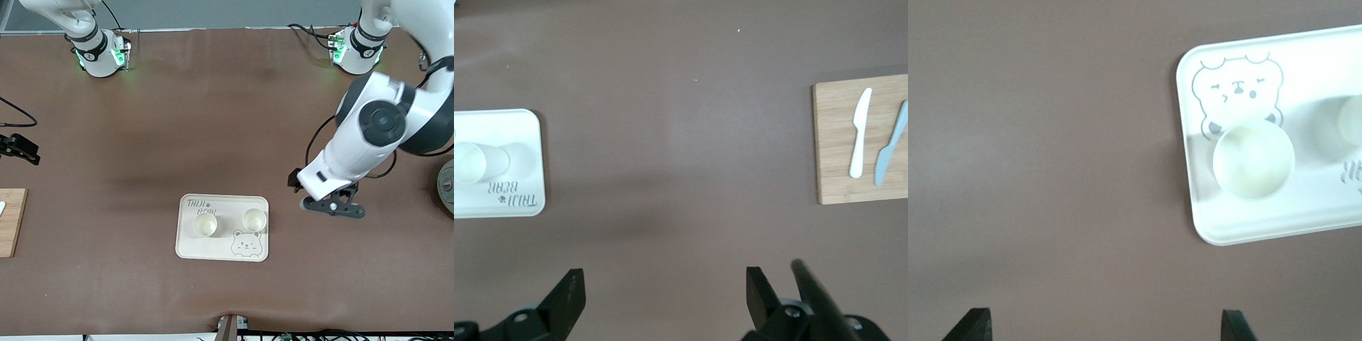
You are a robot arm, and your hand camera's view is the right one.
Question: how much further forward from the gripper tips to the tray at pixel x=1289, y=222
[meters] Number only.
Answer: 0.287

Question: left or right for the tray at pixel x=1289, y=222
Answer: right

